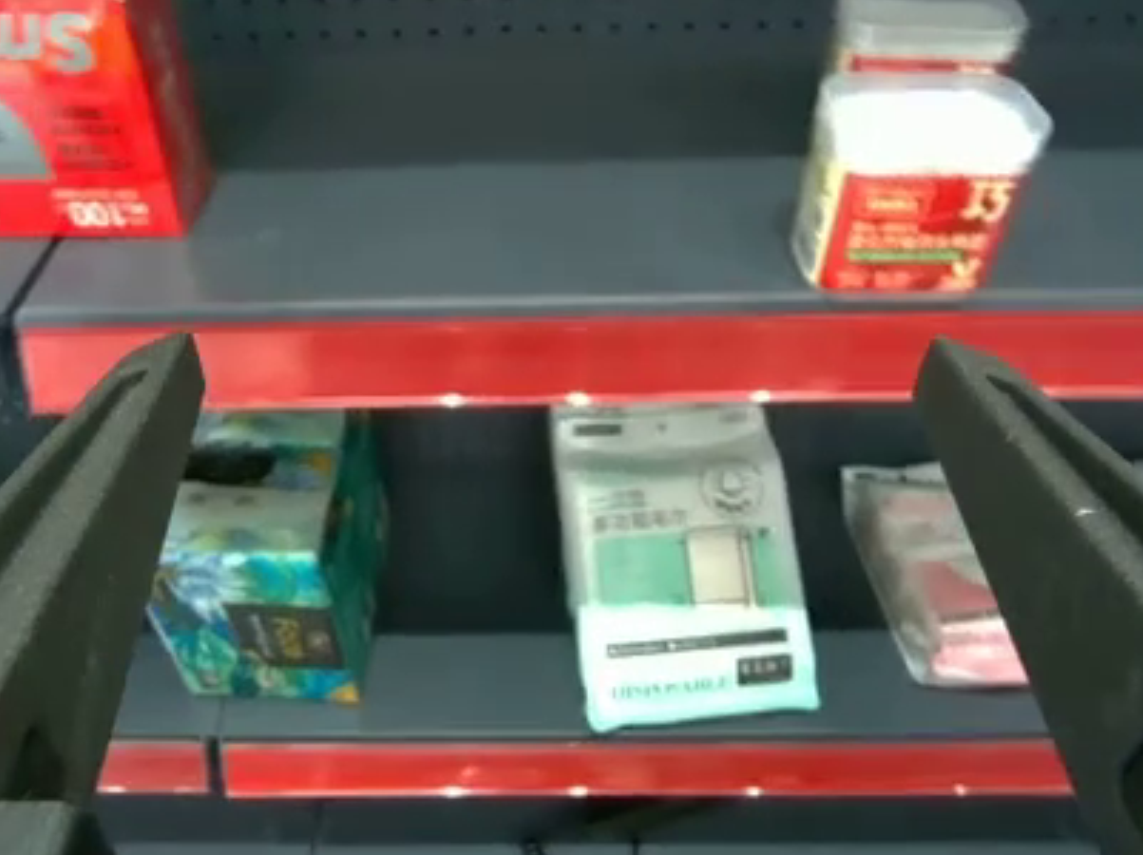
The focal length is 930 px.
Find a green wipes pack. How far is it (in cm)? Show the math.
Position in the image: (682, 565)
Edge pixels: (565, 572), (795, 546)
Apparent size = sqrt((795 - 565)^2 + (572 - 546)^2) = 231 px
Real size: about 17.9 cm
Depth = focal length * real size / apparent size = 930 * 17.9 / 231 = 72.1 cm
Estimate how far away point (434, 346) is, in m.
0.416
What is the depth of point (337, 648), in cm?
65.0
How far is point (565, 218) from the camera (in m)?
0.469
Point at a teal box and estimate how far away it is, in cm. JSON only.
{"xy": [277, 528], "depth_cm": 59.0}
